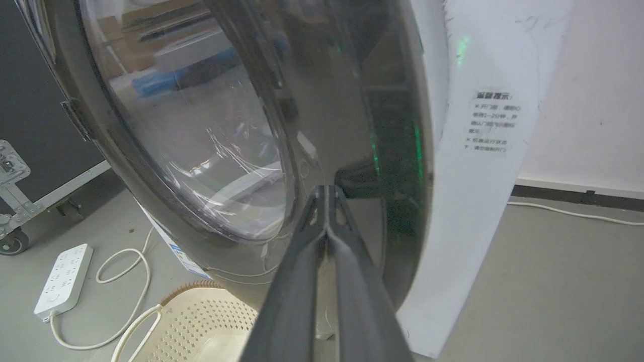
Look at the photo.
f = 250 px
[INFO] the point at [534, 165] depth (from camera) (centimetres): 67.4
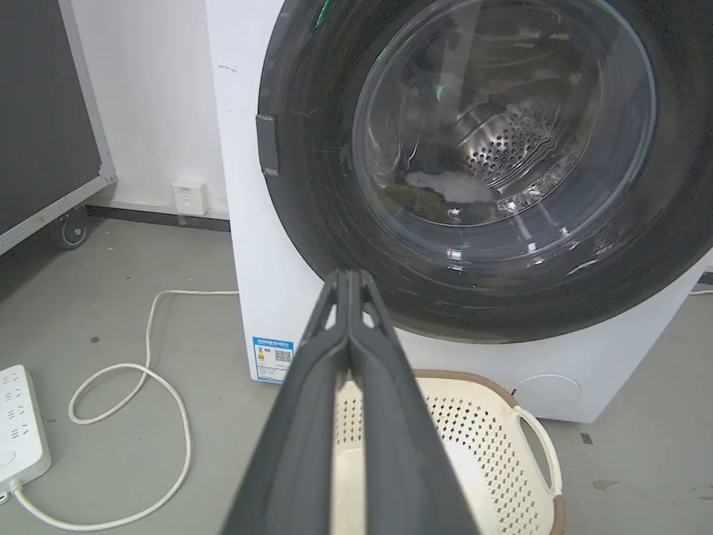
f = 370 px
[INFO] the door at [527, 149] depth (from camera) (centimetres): 42.4
